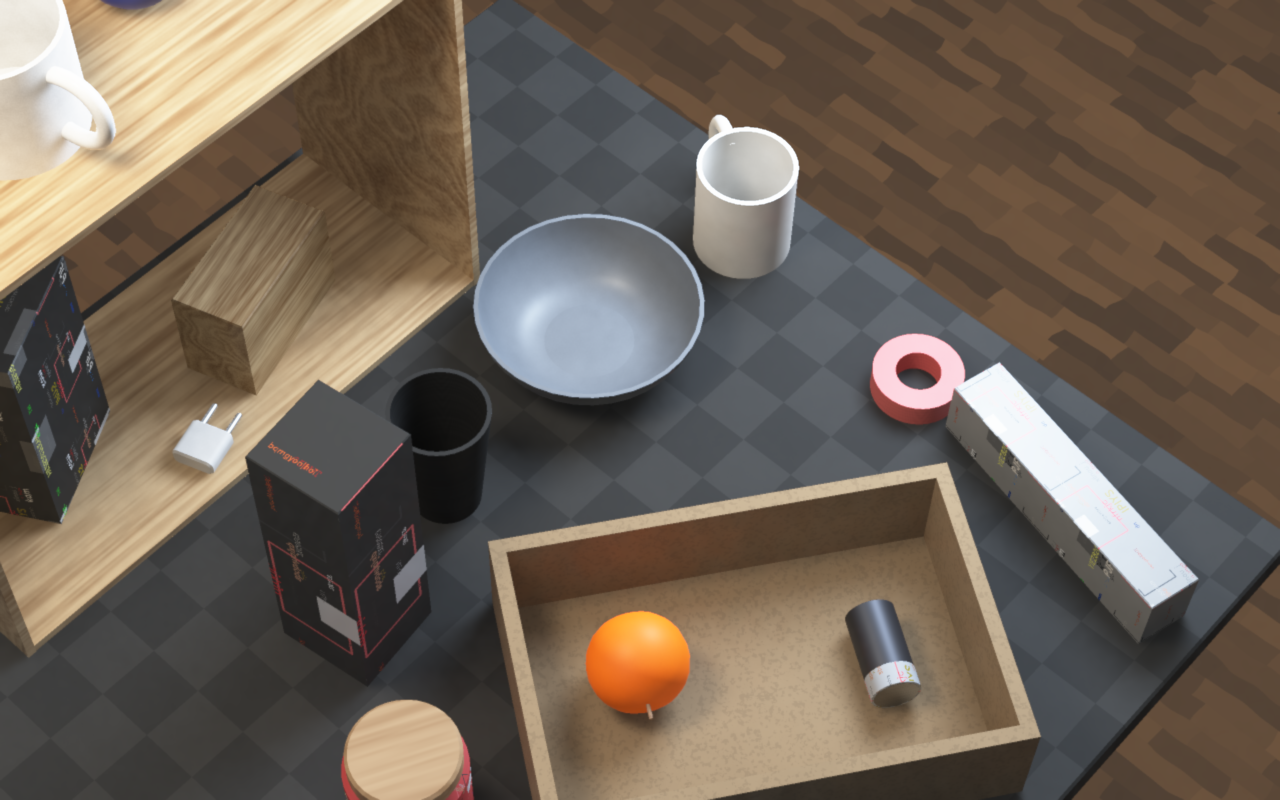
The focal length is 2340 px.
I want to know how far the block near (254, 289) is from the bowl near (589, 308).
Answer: 0.24 metres
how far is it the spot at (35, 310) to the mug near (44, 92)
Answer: 0.21 metres
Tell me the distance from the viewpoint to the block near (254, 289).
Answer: 1.57 metres
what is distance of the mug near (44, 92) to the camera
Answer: 1.27 metres
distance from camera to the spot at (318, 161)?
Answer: 1.73 metres
